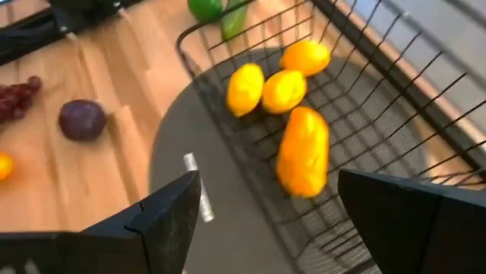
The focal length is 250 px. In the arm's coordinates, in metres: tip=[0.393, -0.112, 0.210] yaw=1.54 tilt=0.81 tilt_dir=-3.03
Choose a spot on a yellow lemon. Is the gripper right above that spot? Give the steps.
Yellow lemon: at (285, 86)
Going straight down, the gripper lands at: (281, 226)
Gap right in the picture ~ 0.016 m
Gap up in the picture ~ 0.170 m
Picture right, in the arm's axes = (cos(yaw), sin(yaw)) = (cos(1.54), sin(1.54)) = (0.031, 1.000)
Picture up, in the arm's axes = (-sin(yaw), cos(yaw)) = (-1.000, 0.031)
Move = gap right * picture right + gap up * picture up = 0.016 * (0.031, 1.000) + 0.170 * (-1.000, 0.031) = (-0.170, 0.021) m
New position = tip + move = (0.393, -0.112) + (-0.170, 0.021) = (0.223, -0.091) m
Distance to move = sqrt((-0.170)**2 + 0.021**2) = 0.171 m
Lined up (within 0.02 m)? 0.171 >= 0.02, so no
